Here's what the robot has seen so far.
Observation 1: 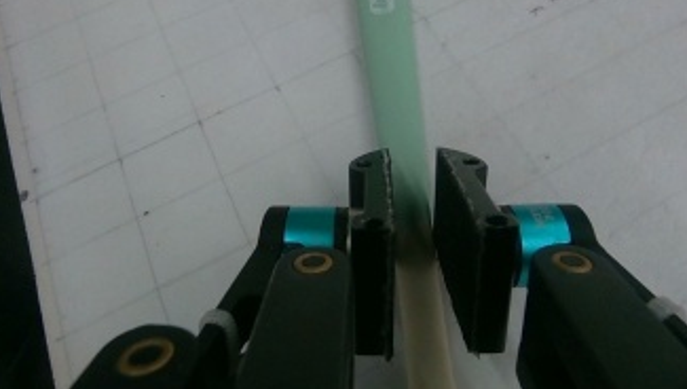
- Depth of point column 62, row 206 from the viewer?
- about 12.4 cm
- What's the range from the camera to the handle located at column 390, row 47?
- about 12.8 cm
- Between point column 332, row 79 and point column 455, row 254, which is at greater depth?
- point column 332, row 79
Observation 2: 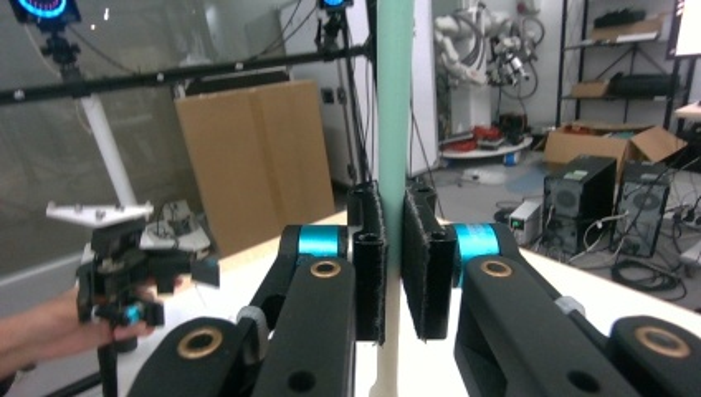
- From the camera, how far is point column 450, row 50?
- about 289.1 cm
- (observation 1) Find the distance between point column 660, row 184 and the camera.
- about 10.7 cm
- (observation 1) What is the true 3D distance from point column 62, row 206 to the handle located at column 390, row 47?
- about 9.8 cm
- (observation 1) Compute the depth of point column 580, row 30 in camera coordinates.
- about 12.6 cm
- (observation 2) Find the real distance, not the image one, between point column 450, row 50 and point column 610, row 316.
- about 284.7 cm
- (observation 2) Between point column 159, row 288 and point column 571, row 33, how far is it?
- about 365.7 cm
